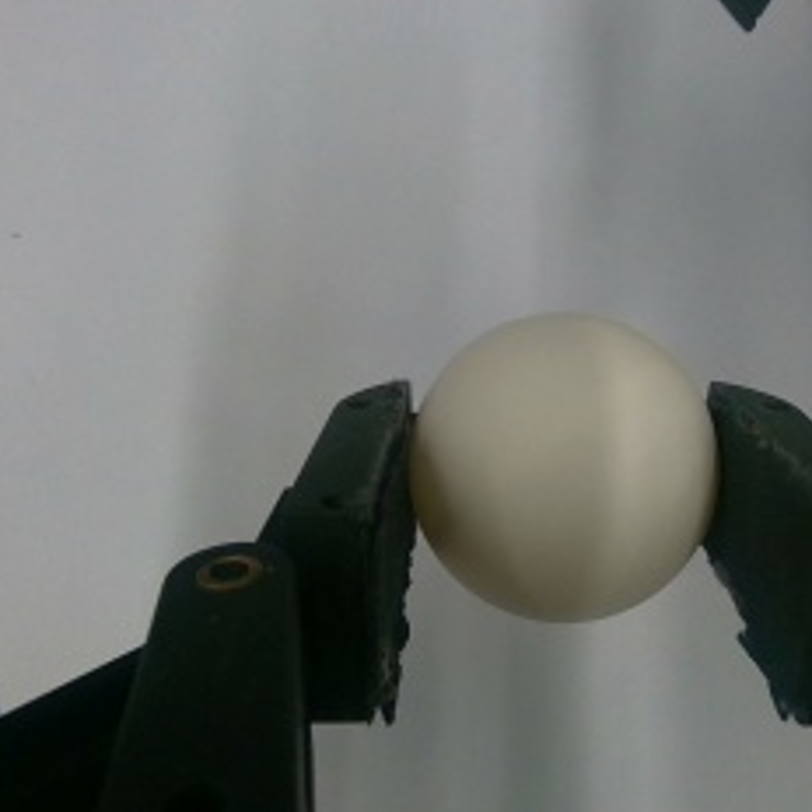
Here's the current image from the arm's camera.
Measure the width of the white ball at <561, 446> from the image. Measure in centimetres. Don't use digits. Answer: three centimetres
